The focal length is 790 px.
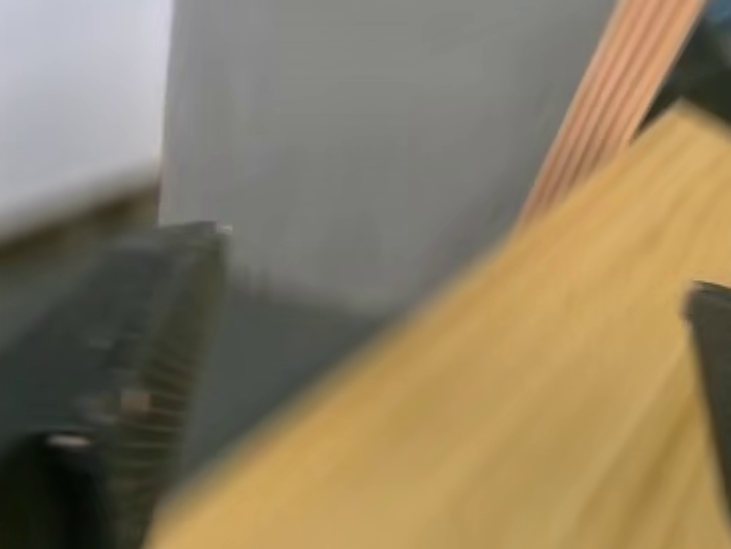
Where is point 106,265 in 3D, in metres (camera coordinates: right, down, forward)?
(-0.027, -0.001, 0.082)

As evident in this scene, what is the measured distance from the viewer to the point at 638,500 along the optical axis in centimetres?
30.8

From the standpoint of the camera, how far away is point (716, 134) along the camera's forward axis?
545 millimetres

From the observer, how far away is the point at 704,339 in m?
0.101

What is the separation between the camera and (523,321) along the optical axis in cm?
38.0

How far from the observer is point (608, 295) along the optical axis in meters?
0.400

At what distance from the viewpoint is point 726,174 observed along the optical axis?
1.646 feet

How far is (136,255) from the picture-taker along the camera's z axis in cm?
8.5

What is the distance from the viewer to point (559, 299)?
395mm

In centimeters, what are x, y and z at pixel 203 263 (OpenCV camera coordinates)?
(-1.8, -0.1, 9.0)

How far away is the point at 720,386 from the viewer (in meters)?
0.095
